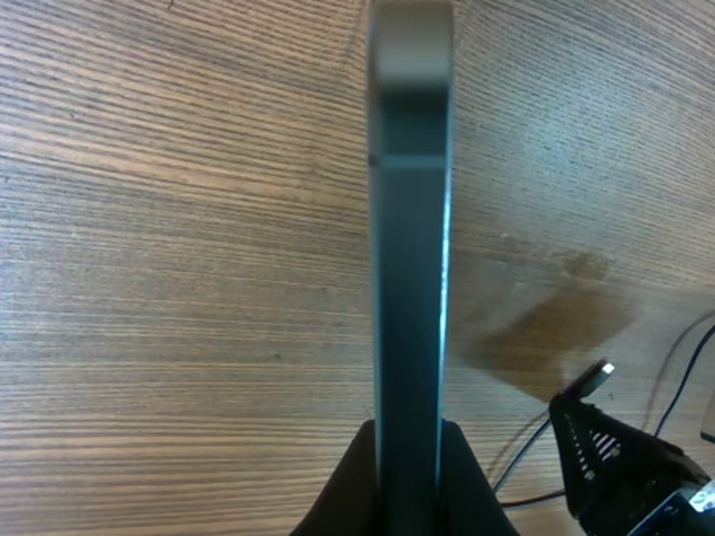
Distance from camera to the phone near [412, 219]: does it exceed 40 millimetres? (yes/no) yes
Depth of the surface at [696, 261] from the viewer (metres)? 0.305 metres
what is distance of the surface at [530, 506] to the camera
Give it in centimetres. 43.5 centimetres
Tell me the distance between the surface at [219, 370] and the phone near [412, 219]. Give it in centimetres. 21.6 centimetres
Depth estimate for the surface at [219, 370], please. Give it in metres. 0.251 metres
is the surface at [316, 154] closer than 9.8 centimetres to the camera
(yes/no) no
